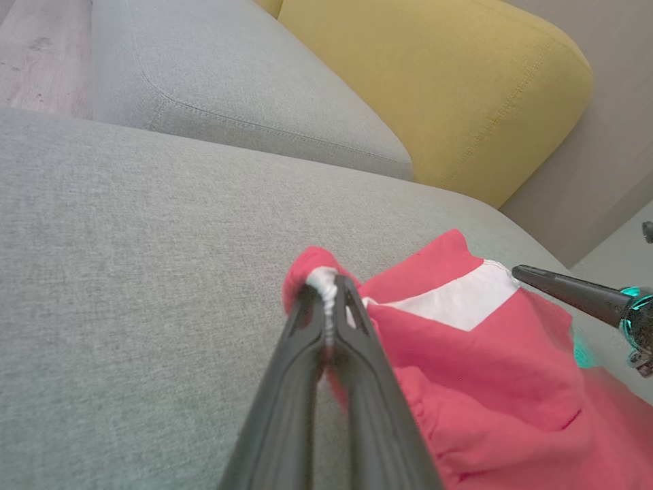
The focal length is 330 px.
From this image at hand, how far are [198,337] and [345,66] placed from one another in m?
1.032

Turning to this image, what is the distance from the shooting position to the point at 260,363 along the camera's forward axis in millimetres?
148

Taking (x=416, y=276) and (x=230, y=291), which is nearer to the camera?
(x=230, y=291)

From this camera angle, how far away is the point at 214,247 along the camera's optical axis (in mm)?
188

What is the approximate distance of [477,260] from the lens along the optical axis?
29.9 cm

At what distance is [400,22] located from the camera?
0.843 metres

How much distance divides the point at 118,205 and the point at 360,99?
2.518 ft

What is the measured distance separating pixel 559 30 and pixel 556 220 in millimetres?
414

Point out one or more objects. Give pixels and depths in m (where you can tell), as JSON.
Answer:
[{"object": "garment", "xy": [504, 380]}, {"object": "yellow cushion", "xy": [435, 82], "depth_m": 0.753}]

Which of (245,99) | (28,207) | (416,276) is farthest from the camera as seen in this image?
(245,99)

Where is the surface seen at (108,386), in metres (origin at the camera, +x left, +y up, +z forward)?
(0.078, -0.051, 0.115)

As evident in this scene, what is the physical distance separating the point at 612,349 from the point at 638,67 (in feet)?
2.318

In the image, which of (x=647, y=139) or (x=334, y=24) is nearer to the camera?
(x=647, y=139)

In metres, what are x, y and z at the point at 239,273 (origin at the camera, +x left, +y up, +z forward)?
(0.047, -0.016, 0.182)

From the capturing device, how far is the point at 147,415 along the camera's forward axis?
4.49 inches

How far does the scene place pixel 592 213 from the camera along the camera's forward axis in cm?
76.2

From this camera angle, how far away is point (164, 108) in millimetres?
427

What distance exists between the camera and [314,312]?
0.087 meters
